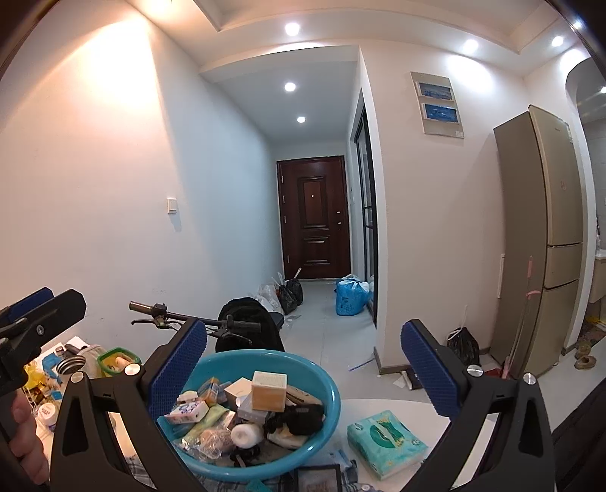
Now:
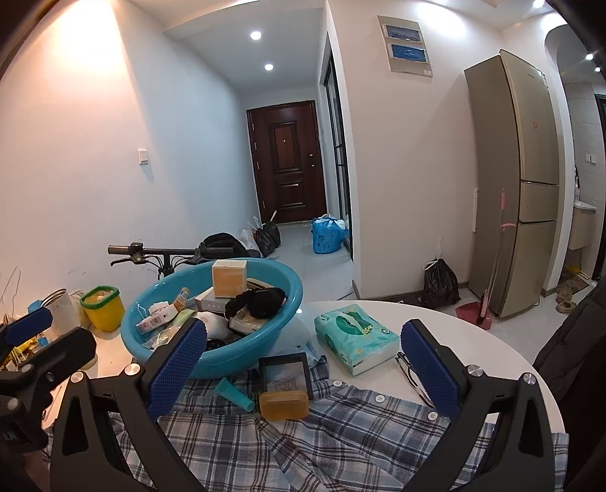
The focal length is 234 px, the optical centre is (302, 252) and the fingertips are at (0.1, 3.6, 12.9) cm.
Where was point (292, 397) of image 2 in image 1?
out of view
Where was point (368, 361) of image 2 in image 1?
[396, 469]
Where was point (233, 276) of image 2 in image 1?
[274, 395]
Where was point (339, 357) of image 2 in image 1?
[369, 464]
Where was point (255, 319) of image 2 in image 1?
[293, 436]
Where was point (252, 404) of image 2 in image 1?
out of view
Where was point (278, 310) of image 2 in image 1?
[318, 429]
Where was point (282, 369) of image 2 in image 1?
[316, 475]
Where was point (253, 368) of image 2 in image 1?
[286, 473]
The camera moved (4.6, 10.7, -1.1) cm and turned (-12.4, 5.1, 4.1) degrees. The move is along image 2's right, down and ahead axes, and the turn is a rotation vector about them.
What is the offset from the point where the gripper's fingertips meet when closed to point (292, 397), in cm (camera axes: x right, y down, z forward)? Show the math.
Same point in image 1: out of view, so can't triangulate
Depth ≈ 23.8 cm
Right of the camera ≈ -1.2 cm
Down from the camera ≈ 17.2 cm
Offset = (right, down, depth) - fingertips = (-1.2, 17.2, 23.8) - (0.1, 3.6, 12.9) = (-1.3, 13.6, 10.9) cm
Between the fingers? no
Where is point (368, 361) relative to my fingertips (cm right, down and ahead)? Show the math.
Same point in image 1: (396, 469)
Lens distortion: too large to triangulate
Depth ≈ 29.9 cm
Right of the camera ≈ 9.5 cm
Down from the camera ≈ 15.6 cm
Offset = (right, down, depth) - fingertips = (9.5, 15.6, 29.9) - (0.1, 3.6, 12.9) = (9.4, 12.0, 17.0) cm
Between the fingers? no
